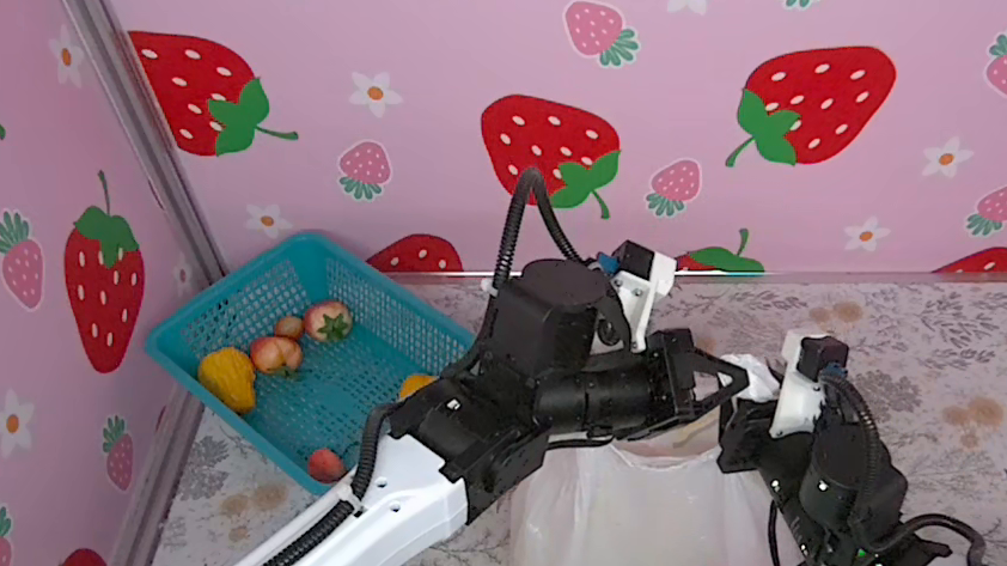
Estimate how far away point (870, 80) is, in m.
1.05
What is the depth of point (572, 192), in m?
1.17
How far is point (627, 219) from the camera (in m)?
1.21
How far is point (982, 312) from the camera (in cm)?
121.2
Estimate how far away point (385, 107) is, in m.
1.07
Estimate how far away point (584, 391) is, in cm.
61.3
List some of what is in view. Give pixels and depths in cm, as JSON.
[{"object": "yellow fake lemon", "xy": [230, 372], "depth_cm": 106.8}, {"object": "red fake apple", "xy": [274, 354], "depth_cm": 108.9}]
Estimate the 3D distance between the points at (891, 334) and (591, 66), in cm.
53.7
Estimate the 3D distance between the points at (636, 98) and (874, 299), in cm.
44.0
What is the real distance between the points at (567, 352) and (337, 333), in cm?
64.7
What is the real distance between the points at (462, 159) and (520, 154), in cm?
7.9
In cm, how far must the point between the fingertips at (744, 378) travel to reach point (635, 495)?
14.6
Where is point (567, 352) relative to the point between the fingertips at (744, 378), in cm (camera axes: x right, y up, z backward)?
-13.9, 2.0, 12.7
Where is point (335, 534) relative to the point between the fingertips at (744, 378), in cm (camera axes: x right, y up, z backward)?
-26.6, -8.2, 22.0
